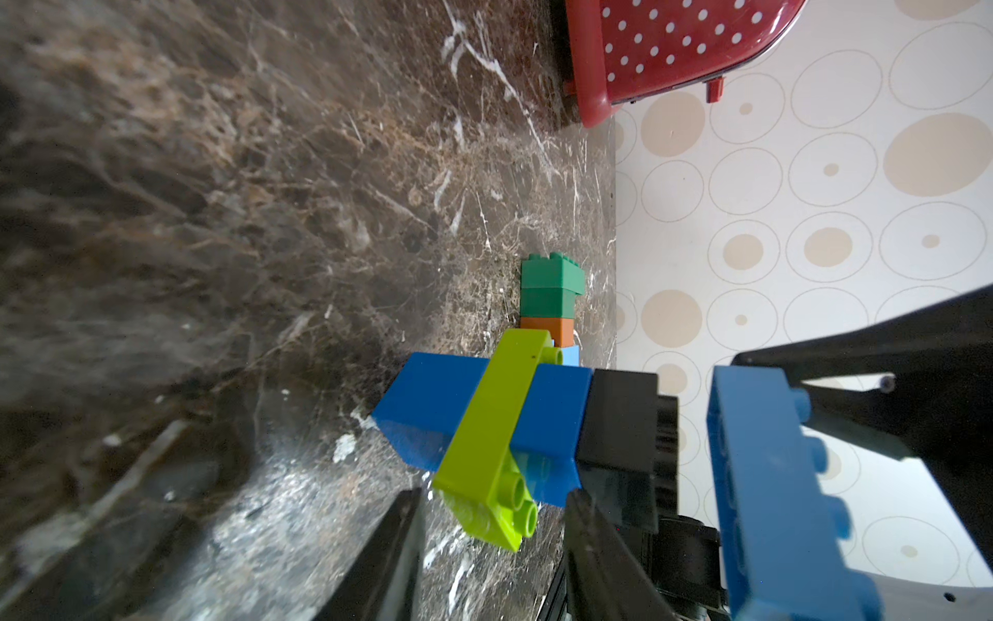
range to the dark-blue brick at (431, 409) from gripper tips: 0.04 meters
offset from gripper axis to the lime brick at (495, 426): Right by 0.00 meters and up by 0.01 meters
end effector to the lime brick at (495, 426) axial: 0.02 meters
